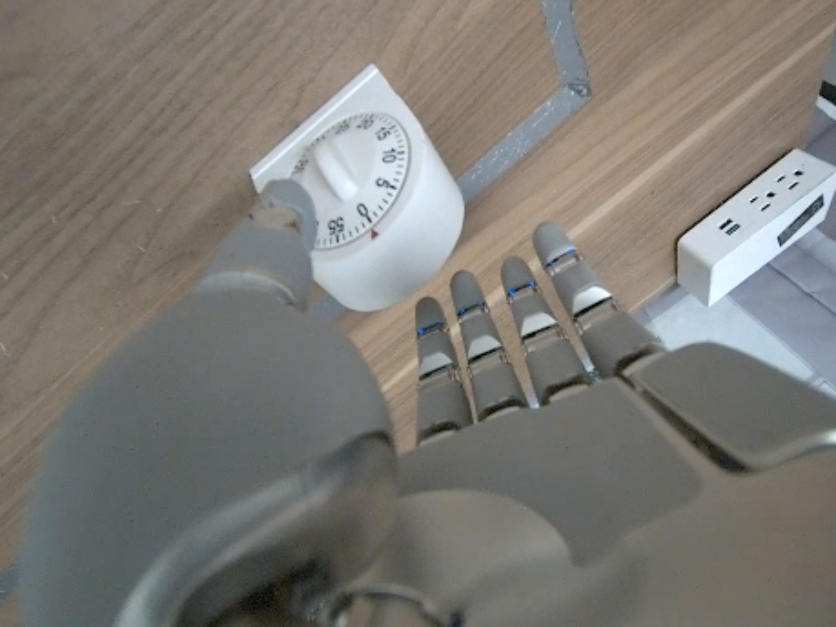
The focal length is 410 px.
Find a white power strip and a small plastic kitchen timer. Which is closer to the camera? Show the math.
White power strip: pixel (767, 215), depth ≈ 37.2 cm
Small plastic kitchen timer: pixel (357, 154), depth ≈ 16.6 cm
Depths: 16.6 < 37.2
Closer: small plastic kitchen timer
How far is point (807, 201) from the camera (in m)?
0.38
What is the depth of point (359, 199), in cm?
16.1
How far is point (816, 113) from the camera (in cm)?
48.6
